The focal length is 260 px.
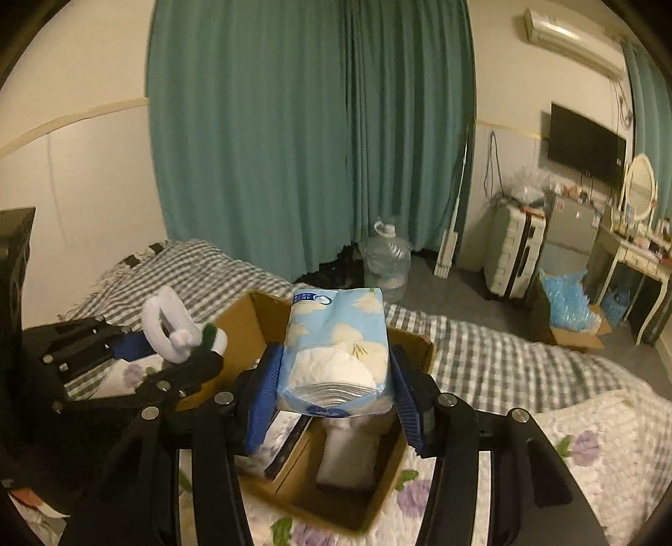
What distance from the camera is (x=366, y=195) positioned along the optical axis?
197.5cm

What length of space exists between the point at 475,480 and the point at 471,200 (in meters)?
1.965

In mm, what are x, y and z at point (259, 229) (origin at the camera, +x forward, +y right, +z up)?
(1178, -357, 249)

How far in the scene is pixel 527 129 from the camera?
1.168 meters

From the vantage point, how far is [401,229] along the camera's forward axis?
78.67 inches

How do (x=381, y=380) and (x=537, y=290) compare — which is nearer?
(x=381, y=380)

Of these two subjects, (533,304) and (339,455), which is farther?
(533,304)

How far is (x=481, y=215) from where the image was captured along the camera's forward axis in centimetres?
163.7

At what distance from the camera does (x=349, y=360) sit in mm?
103

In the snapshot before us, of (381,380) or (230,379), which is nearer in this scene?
(381,380)

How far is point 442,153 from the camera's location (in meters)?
1.623

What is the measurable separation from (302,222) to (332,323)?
1.483 metres

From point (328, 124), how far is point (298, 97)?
36.1cm

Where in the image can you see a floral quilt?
(588,454)

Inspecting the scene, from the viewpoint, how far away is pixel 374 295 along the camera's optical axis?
14.9 cm

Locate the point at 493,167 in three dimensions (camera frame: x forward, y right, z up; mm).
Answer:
(1437, 1111, 799)

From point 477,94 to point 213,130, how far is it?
1.676 metres

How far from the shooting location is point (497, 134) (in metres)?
1.307
